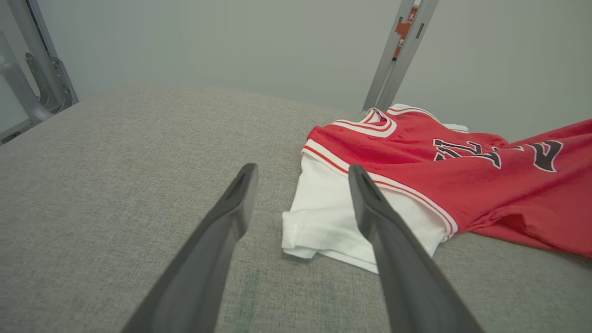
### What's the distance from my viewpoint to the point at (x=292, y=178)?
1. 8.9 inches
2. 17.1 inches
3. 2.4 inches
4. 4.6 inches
1.

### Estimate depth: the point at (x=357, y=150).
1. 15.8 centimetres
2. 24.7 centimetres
2.

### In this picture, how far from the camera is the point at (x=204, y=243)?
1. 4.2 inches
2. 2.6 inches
2.

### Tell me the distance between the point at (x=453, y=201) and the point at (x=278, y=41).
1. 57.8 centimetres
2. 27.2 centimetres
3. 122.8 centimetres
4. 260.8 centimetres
1.

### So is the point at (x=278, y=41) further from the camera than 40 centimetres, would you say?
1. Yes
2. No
1.

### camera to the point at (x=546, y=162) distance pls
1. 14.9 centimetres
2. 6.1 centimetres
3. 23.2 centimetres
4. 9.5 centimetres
3.

